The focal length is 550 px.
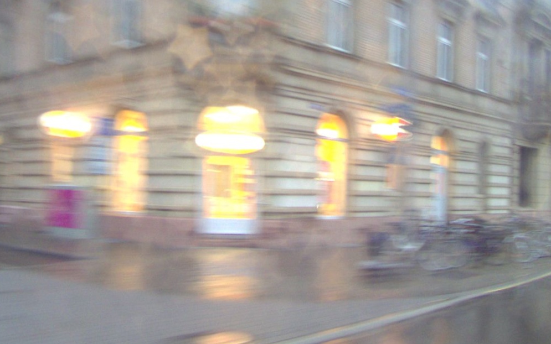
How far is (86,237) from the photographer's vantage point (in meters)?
15.4

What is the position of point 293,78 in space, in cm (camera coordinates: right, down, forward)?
(46, -231, 1439)

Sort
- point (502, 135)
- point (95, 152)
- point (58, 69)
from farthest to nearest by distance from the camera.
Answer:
point (502, 135)
point (58, 69)
point (95, 152)

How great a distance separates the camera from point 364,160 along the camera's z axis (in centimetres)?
1648

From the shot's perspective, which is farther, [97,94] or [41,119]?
[41,119]

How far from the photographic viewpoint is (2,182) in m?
19.5

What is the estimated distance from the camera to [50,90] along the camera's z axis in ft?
57.4

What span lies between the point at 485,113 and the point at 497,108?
1024mm

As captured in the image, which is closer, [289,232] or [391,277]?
[391,277]

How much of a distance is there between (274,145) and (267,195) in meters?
1.25

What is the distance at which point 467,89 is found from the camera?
21.0 meters

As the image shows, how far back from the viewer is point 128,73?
14985mm

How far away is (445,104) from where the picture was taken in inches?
777

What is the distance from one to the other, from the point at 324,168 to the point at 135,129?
558cm

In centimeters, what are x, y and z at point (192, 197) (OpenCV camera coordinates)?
(-212, 64, 1396)

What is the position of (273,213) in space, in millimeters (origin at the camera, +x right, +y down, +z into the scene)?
(-62, 1040, 14096)

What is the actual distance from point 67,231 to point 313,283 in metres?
9.38

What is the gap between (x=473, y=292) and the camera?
29.8 feet

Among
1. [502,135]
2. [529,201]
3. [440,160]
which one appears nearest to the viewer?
[440,160]

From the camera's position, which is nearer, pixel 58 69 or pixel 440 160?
pixel 58 69

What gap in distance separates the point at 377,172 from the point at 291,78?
442 centimetres

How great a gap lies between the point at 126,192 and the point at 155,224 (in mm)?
2501

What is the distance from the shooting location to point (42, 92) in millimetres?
17743
